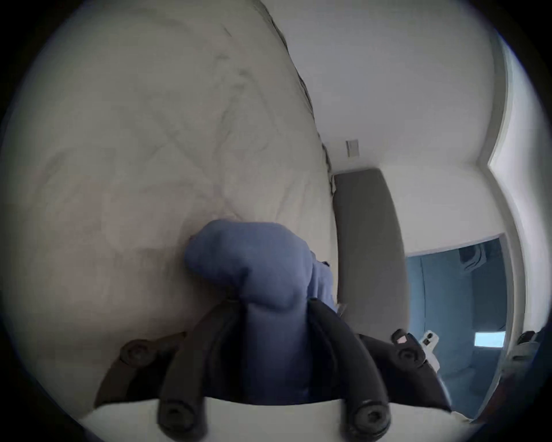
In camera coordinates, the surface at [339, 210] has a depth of 123.4 cm.
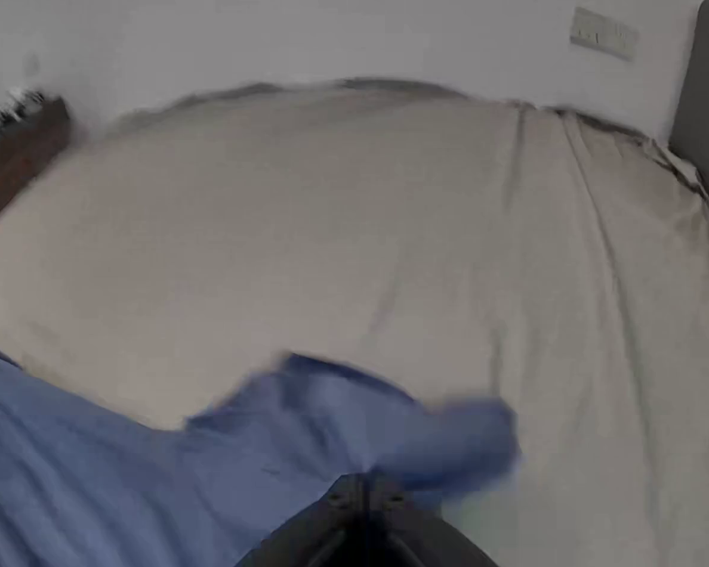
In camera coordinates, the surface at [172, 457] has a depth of 19.3 cm.
